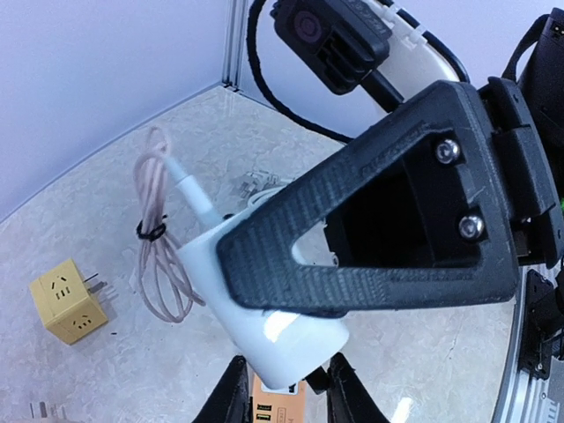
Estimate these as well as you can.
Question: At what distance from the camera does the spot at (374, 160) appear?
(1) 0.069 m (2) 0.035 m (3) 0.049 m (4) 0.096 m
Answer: (1) 0.069 m

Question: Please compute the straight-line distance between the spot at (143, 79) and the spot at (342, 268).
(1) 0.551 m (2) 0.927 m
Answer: (1) 0.551 m

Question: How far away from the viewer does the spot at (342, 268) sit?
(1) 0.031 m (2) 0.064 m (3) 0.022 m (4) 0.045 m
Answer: (2) 0.064 m

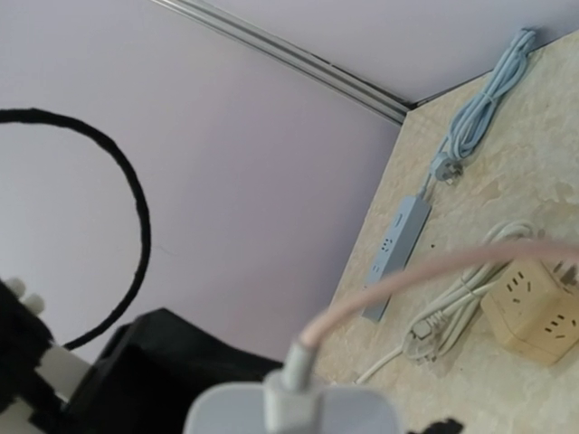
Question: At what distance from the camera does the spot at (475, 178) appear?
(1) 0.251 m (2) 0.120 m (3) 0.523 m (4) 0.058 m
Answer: (3) 0.523 m

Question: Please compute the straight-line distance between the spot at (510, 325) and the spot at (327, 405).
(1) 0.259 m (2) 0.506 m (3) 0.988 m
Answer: (1) 0.259 m

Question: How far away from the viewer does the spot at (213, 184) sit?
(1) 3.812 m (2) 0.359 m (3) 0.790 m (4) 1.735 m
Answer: (3) 0.790 m

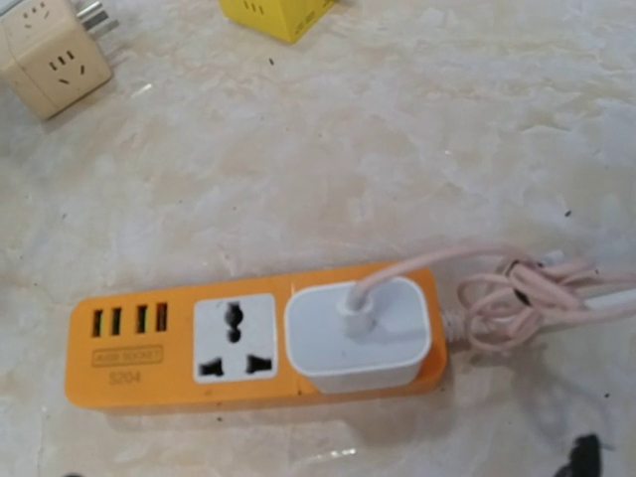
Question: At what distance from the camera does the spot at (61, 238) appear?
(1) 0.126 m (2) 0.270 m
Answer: (2) 0.270 m

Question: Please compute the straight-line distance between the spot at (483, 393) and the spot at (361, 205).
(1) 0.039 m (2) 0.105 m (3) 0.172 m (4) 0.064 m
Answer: (2) 0.105 m

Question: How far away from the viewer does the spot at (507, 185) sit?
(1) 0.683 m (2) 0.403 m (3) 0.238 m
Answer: (3) 0.238 m

